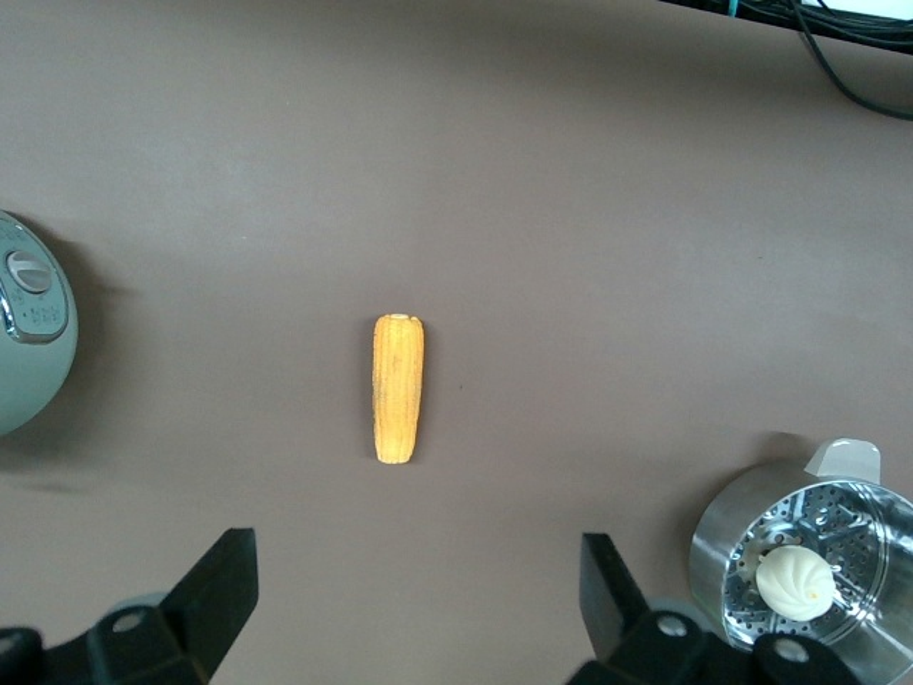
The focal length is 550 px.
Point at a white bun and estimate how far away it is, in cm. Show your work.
Position in the image: (795, 578)
Edges: (770, 607), (820, 557)
Apparent size = sqrt((820 - 770)^2 + (607 - 557)^2) = 71 px
Physical size ≈ 7.8 cm
Distance = focal length * physical size / apparent size = 550 * 7.8 / 71 = 60.4 cm
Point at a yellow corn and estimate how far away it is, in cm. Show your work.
Position in the image: (398, 388)
Edges: (394, 463), (399, 315)
Apparent size = sqrt((399 - 394)^2 + (463 - 315)^2) = 148 px
Physical size ≈ 15.4 cm
Distance = focal length * physical size / apparent size = 550 * 15.4 / 148 = 57.2 cm
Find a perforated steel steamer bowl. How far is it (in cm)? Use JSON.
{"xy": [712, 550], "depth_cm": 58.3}
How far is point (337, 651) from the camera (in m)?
0.627
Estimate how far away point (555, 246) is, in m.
0.594
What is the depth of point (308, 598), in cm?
62.0
